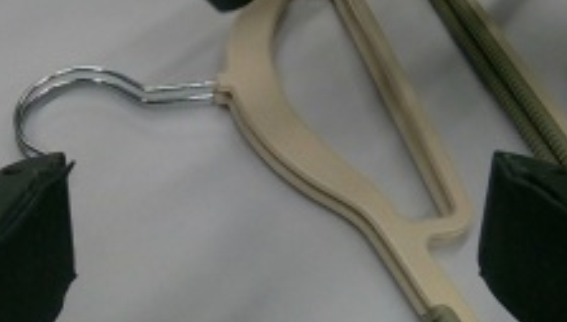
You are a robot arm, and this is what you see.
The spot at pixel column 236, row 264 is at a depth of 18.0 cm.
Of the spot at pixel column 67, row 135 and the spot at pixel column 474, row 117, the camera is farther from the spot at pixel column 474, row 117.
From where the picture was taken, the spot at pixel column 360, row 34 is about 25.7 cm away.
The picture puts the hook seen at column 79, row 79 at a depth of 21.8 cm.
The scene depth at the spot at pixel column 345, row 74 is 24.3 cm.
